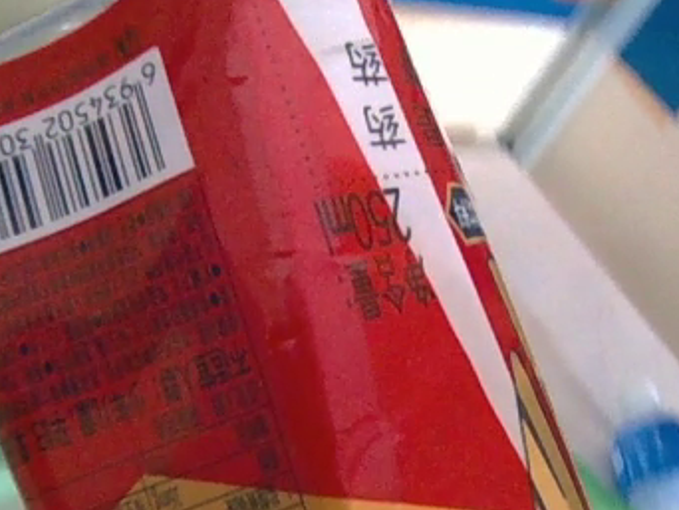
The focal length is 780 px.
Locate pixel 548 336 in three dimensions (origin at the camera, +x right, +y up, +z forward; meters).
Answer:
(0.177, -0.068, 0.644)

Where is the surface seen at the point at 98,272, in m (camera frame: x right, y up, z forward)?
(-0.020, -0.002, 0.067)

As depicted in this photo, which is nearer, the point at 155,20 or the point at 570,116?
the point at 155,20

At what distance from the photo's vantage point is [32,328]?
6.7cm

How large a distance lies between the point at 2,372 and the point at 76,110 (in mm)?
23

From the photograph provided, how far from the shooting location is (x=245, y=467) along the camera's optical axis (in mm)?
63

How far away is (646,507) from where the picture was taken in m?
0.50

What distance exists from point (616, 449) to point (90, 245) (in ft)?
1.79

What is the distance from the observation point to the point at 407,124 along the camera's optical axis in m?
0.07

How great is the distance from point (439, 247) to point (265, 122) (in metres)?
0.02

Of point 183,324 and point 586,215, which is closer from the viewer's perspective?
point 183,324

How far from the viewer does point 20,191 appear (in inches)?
2.73

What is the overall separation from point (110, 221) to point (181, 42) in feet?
0.05

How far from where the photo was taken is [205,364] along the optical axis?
6.4cm

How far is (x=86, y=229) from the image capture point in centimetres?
6.8

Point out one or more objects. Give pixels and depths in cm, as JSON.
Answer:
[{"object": "orange-red bottle", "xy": [223, 382], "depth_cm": 6.4}]

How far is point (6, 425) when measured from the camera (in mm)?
68
